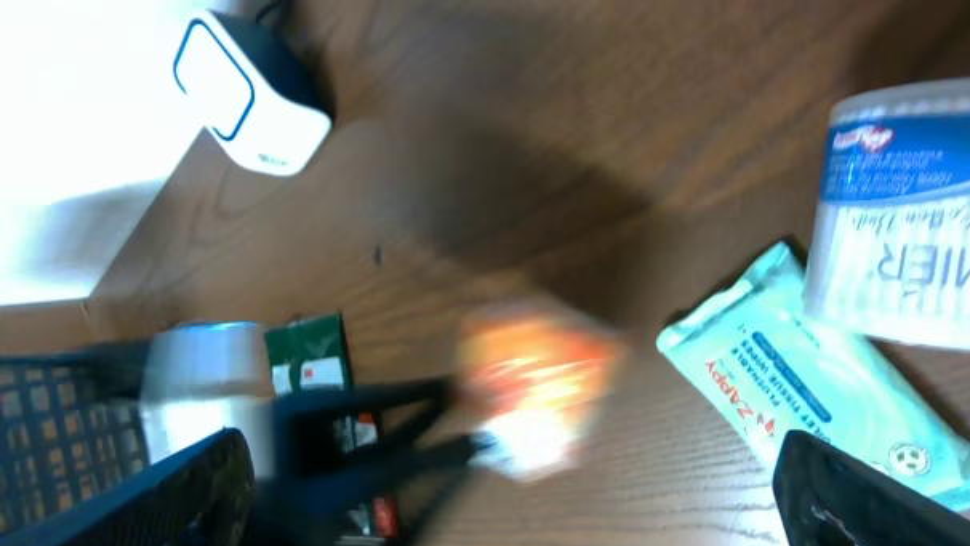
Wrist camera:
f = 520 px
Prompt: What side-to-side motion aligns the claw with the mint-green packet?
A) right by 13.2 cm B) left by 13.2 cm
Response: A)

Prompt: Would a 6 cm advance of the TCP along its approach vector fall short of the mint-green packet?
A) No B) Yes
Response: B)

